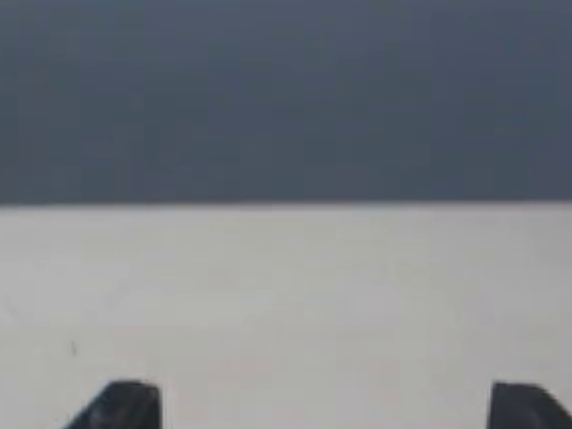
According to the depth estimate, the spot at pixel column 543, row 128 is 977 millimeters from the camera.
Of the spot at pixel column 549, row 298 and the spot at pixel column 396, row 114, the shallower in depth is the spot at pixel column 549, row 298.
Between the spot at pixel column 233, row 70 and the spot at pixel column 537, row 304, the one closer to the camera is the spot at pixel column 537, row 304.
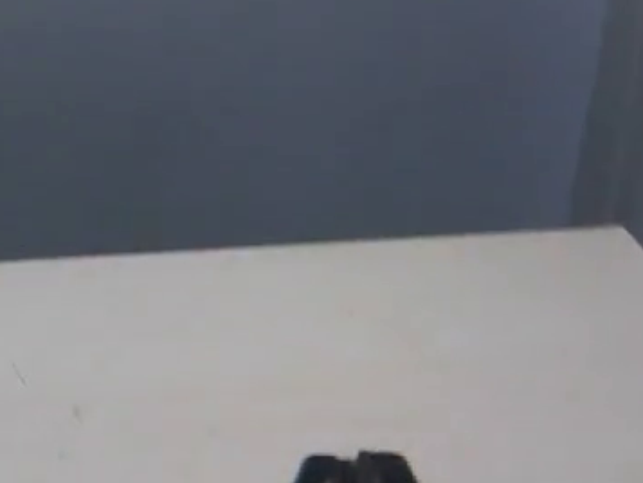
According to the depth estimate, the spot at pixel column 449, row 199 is 1023 millimeters from the camera.
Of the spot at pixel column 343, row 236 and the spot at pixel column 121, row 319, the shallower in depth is the spot at pixel column 121, row 319.
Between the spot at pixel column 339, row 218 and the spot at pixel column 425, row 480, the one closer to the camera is the spot at pixel column 425, row 480.
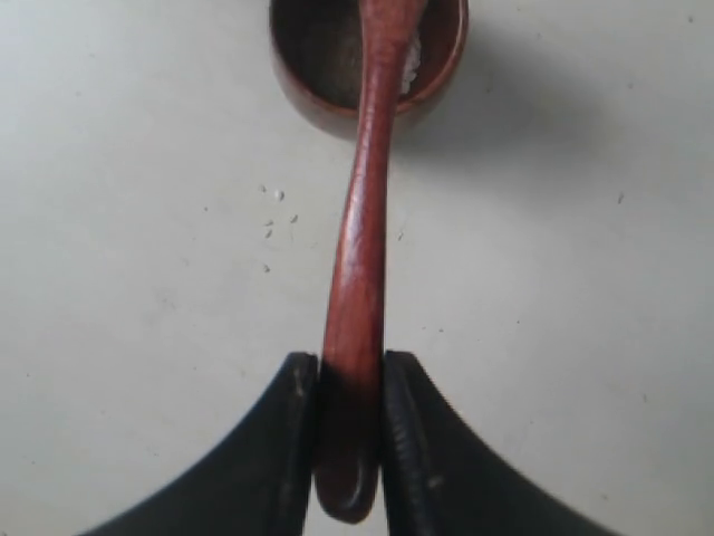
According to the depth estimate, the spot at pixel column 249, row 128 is 261 millimeters from the camera.
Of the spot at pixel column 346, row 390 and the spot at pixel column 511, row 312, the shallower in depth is the spot at pixel column 346, row 390.
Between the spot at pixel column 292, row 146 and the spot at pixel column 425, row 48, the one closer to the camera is the spot at pixel column 425, row 48.
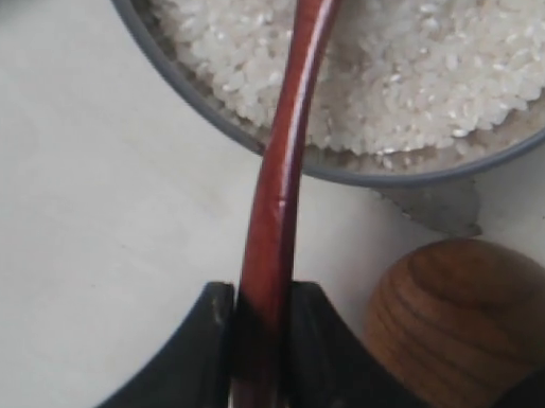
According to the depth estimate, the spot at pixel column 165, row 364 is 83 millimeters from the camera.
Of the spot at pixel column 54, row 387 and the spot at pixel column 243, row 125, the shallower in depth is the spot at pixel column 243, row 125.
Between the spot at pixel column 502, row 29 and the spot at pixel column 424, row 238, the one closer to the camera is the spot at pixel column 502, row 29.
